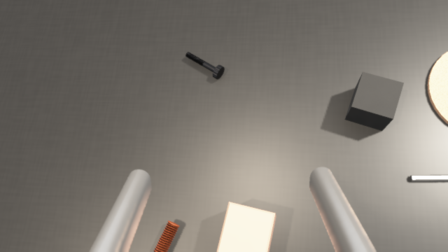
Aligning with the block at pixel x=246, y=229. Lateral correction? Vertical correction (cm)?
right: 1.5; down: 11.7
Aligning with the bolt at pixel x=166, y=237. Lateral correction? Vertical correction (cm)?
left: 5.3; down: 14.7
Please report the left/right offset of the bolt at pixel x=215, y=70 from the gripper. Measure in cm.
left: 1.3
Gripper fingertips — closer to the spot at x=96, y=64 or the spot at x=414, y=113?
spot at x=414, y=113
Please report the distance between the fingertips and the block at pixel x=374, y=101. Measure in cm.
22.2
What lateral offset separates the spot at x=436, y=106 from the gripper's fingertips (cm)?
right: 18.7
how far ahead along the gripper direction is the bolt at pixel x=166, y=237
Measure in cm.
14.9
